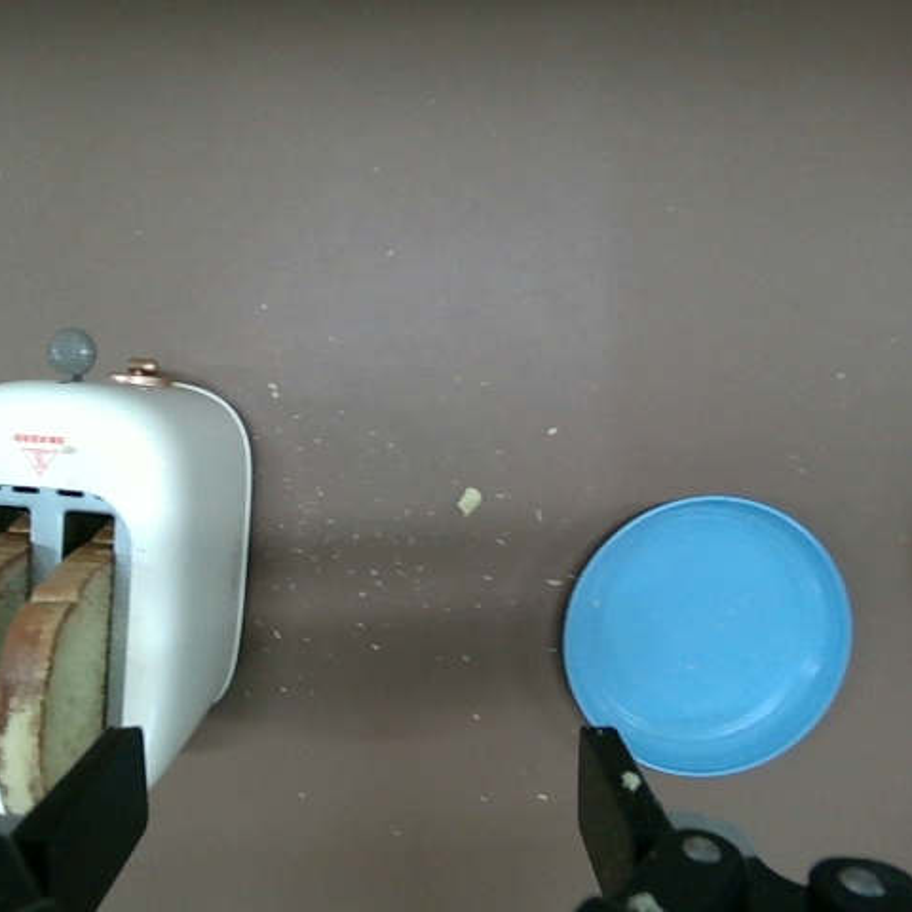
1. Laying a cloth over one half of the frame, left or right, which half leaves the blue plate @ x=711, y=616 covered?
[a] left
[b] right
b
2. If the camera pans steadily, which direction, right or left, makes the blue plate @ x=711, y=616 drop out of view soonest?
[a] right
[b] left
b
